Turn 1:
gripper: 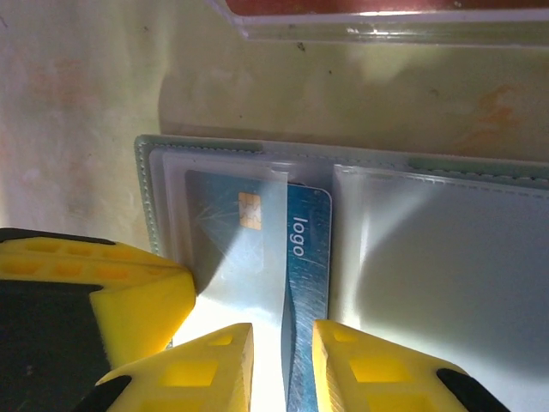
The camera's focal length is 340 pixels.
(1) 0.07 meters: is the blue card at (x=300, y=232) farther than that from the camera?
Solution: Yes
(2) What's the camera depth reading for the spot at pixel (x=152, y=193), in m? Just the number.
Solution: 0.13
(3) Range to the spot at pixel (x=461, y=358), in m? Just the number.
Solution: 0.08
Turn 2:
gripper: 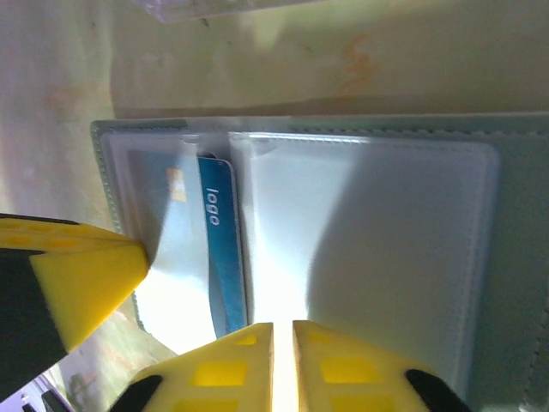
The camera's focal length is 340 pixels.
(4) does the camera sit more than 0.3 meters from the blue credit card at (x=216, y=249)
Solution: No
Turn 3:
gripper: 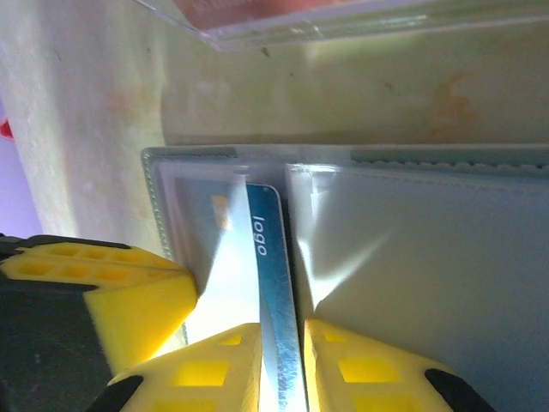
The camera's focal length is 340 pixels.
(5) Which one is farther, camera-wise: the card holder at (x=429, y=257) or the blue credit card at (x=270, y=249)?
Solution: blue credit card
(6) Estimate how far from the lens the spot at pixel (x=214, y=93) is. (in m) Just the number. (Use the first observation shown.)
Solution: 0.11
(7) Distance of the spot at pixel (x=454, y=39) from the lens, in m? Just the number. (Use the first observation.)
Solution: 0.07
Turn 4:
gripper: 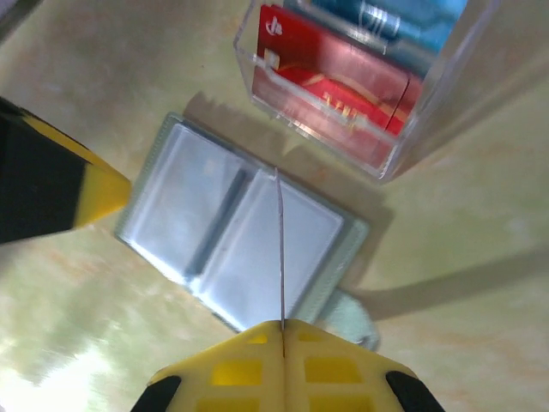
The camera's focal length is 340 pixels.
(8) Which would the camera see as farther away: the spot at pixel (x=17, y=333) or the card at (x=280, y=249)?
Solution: spot at pixel (x=17, y=333)
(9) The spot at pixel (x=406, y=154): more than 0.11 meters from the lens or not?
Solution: Yes
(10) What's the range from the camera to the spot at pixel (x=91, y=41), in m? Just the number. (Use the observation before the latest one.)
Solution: 0.17
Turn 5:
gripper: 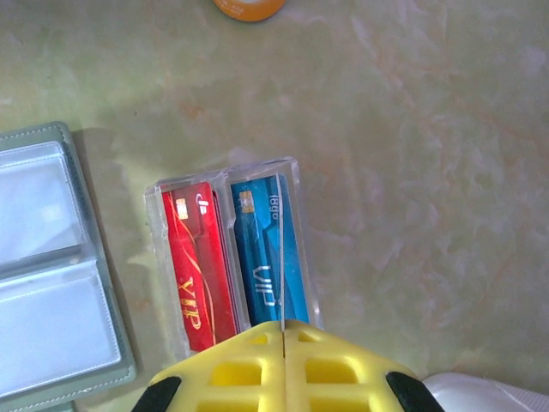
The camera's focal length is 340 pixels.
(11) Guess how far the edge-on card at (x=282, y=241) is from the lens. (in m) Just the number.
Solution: 0.16
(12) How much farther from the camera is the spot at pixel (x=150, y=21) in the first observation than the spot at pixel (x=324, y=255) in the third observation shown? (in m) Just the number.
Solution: 0.03
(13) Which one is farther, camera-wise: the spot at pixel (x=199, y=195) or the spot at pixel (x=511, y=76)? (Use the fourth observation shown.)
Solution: spot at pixel (x=199, y=195)
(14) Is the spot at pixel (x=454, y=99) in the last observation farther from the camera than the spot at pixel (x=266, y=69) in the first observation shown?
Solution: Yes
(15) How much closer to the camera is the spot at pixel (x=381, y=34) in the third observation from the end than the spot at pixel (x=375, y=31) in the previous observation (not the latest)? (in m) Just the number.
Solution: 0.09
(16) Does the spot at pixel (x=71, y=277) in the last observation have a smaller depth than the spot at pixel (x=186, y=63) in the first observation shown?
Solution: No
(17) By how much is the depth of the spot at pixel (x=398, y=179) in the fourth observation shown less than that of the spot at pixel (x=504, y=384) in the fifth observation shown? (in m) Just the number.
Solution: 0.03
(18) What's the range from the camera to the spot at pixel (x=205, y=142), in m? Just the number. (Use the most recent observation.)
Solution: 0.21
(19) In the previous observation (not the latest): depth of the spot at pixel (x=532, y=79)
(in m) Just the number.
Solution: 0.17
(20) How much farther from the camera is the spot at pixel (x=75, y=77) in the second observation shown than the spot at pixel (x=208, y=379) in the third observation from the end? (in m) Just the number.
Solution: 0.08
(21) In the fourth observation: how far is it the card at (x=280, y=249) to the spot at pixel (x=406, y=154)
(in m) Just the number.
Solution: 0.09
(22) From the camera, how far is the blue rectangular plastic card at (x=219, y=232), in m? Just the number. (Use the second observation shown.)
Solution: 0.11
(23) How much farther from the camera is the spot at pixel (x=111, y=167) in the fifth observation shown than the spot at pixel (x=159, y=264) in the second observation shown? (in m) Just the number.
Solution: 0.06
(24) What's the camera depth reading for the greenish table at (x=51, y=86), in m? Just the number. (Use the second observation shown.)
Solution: 0.17
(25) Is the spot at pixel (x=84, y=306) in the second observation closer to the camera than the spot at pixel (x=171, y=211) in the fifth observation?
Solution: Yes
